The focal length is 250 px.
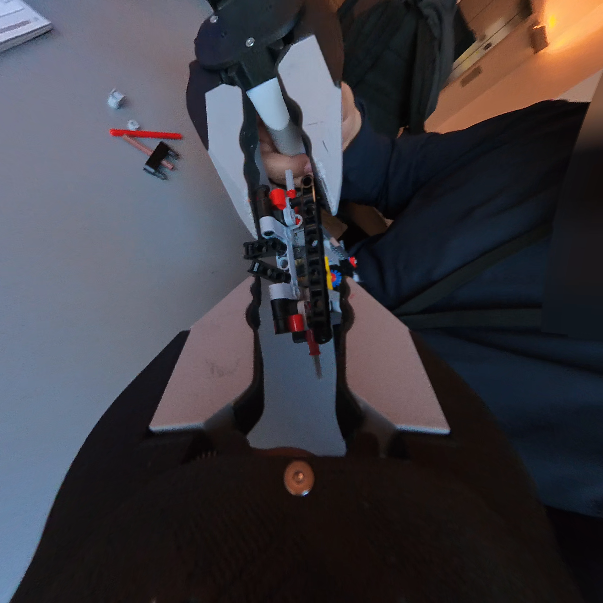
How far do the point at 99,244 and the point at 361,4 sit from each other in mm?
1333

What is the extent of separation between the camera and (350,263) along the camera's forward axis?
21.8 cm

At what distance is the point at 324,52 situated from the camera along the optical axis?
13.4 cm

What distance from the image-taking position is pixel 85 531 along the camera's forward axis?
4.6 cm

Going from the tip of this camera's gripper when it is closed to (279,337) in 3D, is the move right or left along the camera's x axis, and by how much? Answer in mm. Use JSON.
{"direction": "left", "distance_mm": 22}

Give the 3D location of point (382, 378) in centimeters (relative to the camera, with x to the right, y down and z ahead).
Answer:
(2.4, 2.3, 7.5)

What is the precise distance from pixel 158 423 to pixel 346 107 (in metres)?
0.236

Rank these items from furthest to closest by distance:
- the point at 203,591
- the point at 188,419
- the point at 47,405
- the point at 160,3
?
the point at 160,3 → the point at 47,405 → the point at 188,419 → the point at 203,591

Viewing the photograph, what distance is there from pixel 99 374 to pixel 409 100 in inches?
48.89

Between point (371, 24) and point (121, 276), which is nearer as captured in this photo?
point (121, 276)

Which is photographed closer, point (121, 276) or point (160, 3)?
point (121, 276)

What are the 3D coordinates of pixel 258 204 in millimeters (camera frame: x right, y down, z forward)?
(-23, -50, 131)

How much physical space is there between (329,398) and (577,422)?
8.08 inches

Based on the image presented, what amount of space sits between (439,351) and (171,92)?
0.397 meters

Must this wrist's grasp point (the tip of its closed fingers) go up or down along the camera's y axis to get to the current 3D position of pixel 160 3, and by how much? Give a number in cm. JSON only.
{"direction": "up", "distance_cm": 33.1}

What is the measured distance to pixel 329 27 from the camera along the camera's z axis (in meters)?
0.136

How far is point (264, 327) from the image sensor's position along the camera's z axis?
241 millimetres

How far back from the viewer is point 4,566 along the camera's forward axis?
0.107 metres

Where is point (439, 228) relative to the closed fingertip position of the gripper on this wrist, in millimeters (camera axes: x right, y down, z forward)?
(167, -73, 153)

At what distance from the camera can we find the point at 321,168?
0.123 m

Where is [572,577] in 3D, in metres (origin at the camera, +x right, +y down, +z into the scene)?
(0.214, 0.217, 0.199)

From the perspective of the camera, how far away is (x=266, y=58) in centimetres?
15.1

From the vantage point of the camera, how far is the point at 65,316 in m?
0.147

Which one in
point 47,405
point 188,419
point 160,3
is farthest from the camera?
point 160,3

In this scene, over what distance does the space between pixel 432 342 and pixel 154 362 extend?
0.290m

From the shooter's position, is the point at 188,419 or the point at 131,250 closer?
the point at 188,419

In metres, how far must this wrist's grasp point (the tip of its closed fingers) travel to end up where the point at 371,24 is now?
1.117
